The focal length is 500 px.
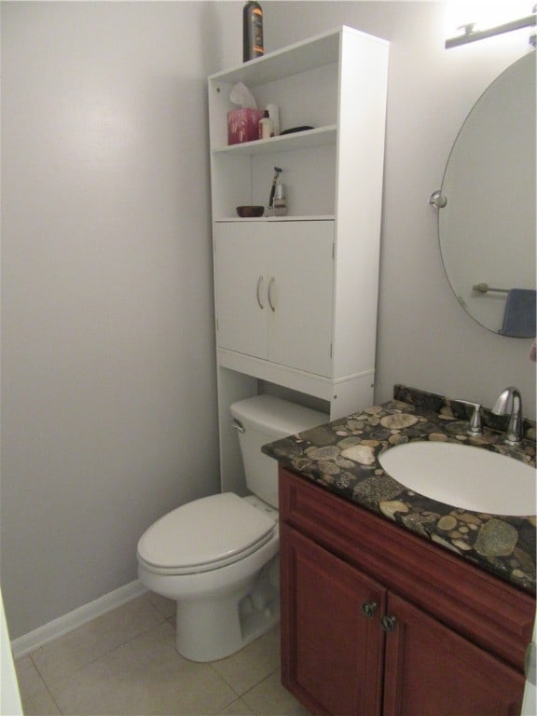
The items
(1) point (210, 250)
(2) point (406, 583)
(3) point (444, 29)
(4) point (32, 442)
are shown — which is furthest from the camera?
(1) point (210, 250)

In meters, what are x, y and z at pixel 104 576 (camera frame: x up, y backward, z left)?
(-0.86, -1.95, 0.64)

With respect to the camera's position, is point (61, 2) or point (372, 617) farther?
point (61, 2)

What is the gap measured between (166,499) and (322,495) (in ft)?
3.44

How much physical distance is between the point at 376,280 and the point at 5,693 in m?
1.42

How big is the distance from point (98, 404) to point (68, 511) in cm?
40

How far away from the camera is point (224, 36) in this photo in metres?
1.88

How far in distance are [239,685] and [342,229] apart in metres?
1.50

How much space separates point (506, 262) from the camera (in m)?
1.33

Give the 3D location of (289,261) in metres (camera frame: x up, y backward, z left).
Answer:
(0.32, -1.64, -0.07)

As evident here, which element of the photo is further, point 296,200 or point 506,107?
point 296,200

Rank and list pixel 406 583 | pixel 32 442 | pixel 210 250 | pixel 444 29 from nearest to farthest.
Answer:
pixel 406 583 < pixel 444 29 < pixel 32 442 < pixel 210 250

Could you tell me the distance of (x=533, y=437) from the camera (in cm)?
131

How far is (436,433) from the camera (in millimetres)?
1386

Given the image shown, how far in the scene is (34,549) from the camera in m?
1.74

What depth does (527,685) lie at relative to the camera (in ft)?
1.92

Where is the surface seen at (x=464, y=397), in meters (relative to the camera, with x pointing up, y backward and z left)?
(-0.12, -1.49, -0.59)

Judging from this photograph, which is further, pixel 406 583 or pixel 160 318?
pixel 160 318

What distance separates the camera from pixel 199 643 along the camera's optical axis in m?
1.72

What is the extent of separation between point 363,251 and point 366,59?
0.54 metres

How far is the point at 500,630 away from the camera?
2.99 ft

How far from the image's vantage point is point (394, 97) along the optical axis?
149 cm

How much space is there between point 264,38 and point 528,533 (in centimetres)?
188
